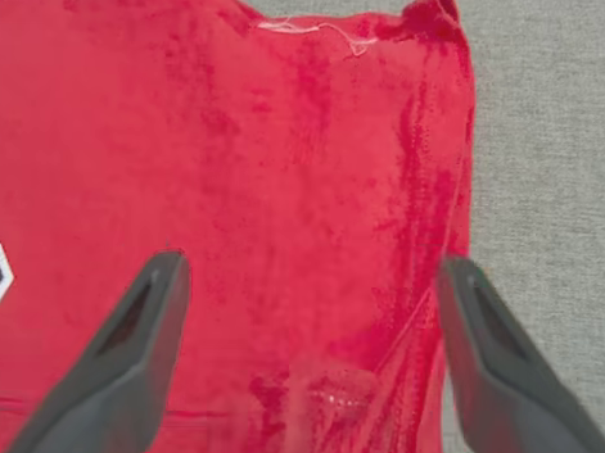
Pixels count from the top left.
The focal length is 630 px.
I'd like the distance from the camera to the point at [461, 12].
approx. 24.9 centimetres
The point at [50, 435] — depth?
approx. 7.1 centimetres
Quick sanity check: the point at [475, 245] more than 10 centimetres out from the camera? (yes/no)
yes
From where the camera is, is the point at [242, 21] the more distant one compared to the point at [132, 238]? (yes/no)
yes
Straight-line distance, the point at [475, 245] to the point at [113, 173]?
approx. 12.2 centimetres
